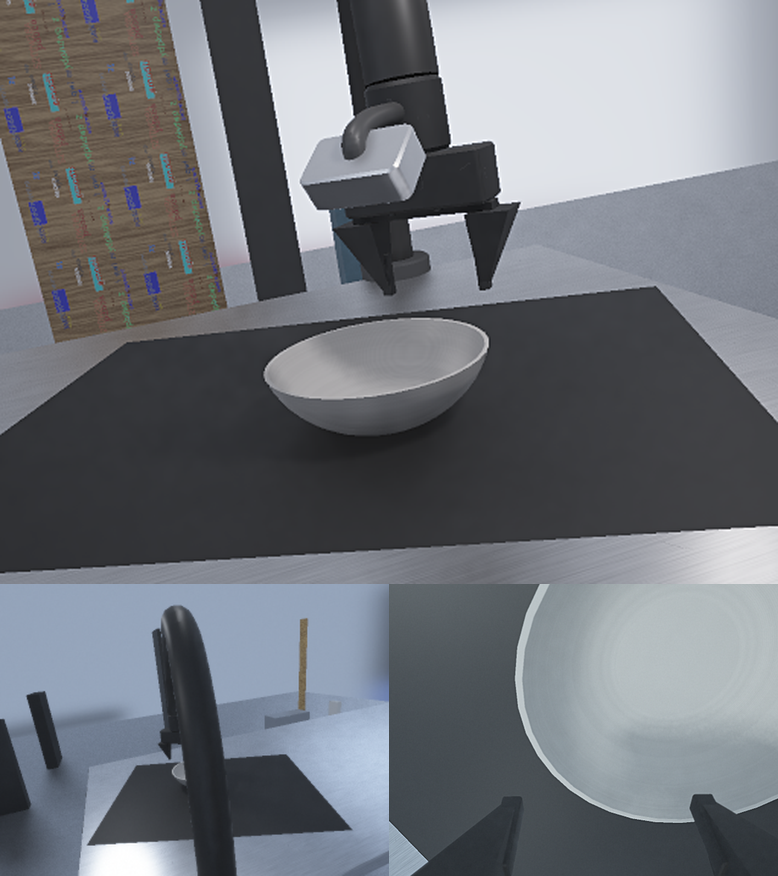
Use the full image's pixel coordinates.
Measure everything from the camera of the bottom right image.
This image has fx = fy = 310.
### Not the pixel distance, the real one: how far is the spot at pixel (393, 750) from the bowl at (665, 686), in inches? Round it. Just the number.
7

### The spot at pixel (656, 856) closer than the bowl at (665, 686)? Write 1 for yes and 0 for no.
0

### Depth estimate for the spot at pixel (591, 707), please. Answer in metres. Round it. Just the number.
0.18

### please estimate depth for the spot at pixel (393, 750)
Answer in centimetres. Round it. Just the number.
21

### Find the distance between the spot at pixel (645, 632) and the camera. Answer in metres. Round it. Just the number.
0.16

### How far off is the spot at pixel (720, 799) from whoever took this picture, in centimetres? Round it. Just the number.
18

